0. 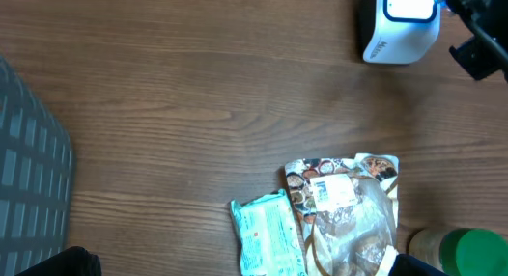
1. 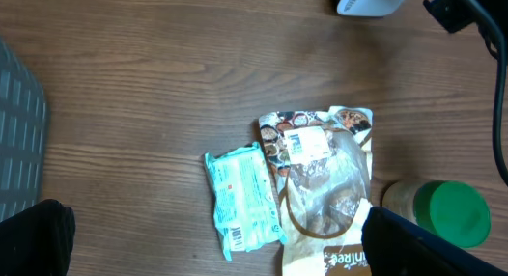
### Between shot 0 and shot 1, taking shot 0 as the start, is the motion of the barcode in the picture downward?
No.

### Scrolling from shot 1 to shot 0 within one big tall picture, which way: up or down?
Up.

